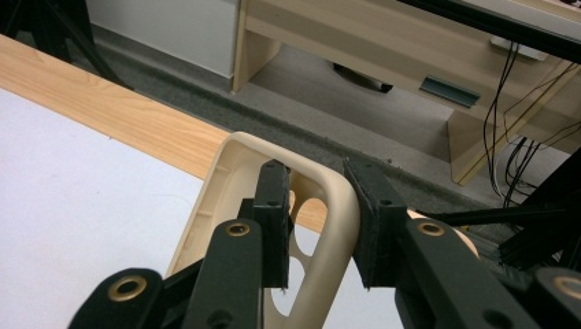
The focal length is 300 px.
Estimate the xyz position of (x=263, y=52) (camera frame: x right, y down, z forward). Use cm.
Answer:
(-14.5, -62.1, 165.9)

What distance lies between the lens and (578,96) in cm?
99.6

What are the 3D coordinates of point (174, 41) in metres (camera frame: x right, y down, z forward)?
(-0.555, -0.590, 1.429)

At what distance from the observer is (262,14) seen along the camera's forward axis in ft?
4.013

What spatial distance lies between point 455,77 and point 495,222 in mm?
542

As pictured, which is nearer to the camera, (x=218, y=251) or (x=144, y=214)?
(x=218, y=251)

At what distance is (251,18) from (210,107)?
0.439 meters

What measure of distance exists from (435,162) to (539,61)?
2.015ft

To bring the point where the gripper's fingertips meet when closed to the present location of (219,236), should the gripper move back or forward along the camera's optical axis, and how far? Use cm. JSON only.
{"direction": "back", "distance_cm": 4.5}

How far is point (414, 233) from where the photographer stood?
0.221 ft

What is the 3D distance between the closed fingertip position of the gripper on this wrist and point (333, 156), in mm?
1250

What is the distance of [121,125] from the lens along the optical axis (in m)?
0.341

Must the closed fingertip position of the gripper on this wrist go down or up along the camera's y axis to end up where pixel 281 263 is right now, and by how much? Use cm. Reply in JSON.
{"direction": "down", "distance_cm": 1.9}

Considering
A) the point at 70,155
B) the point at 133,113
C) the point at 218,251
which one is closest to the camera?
the point at 218,251

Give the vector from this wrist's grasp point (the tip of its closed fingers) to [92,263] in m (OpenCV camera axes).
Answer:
(-0.149, 0.065, 0.098)

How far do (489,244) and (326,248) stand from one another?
1373mm

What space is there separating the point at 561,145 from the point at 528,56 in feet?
1.291

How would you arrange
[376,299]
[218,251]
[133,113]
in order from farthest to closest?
[133,113] → [376,299] → [218,251]

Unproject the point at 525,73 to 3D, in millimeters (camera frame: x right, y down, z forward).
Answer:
(810, -311, 1013)

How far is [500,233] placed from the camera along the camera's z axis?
1226 millimetres

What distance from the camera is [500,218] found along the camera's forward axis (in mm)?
1006

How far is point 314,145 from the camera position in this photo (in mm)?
1374

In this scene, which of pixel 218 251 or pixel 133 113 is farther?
pixel 133 113

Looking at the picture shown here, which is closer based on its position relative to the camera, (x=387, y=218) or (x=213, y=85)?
(x=387, y=218)

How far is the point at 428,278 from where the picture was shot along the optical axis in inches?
2.23

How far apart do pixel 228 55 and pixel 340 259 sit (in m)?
1.437

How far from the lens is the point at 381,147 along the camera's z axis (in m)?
1.475
